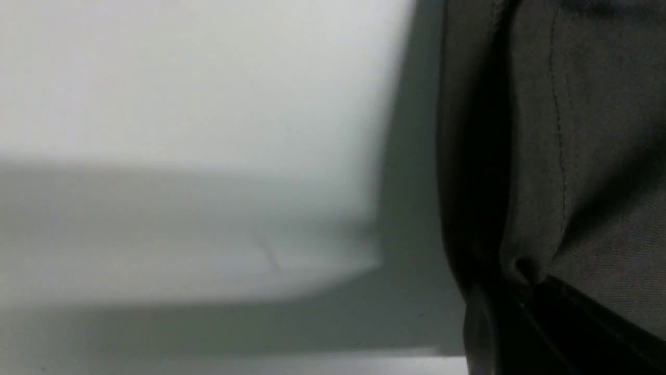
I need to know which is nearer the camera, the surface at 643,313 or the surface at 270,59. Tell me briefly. the surface at 270,59
